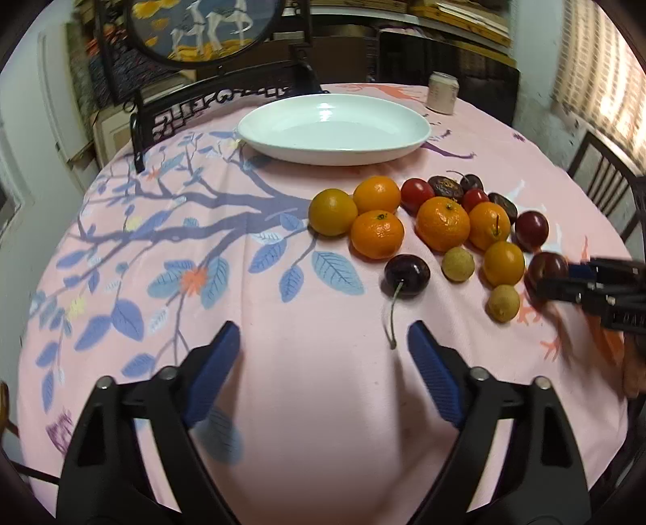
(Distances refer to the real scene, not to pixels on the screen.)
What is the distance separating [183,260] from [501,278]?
0.244m

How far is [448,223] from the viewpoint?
165 mm

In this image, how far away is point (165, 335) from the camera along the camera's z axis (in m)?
0.139

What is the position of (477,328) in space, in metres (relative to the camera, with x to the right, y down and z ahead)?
(0.104, 0.049, 0.139)

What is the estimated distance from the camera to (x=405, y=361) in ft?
0.428

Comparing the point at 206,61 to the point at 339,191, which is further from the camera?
the point at 206,61

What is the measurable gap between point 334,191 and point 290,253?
5.7 cm

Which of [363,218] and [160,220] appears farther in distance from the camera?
[160,220]

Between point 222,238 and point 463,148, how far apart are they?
0.355 metres

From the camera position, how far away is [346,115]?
0.358m

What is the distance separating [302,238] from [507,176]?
30.0 centimetres

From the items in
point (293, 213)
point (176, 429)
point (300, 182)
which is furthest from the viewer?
point (300, 182)

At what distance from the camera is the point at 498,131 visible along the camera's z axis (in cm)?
37.6

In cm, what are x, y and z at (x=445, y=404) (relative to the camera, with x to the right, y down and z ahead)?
(4.2, 5.2, 6.7)

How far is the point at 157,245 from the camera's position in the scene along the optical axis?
0.633 ft

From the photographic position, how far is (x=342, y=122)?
1.118 ft

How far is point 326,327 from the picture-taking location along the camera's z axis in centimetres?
14.6

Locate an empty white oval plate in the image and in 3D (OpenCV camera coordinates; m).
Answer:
[334, 129], at (0.017, -0.180, 0.321)
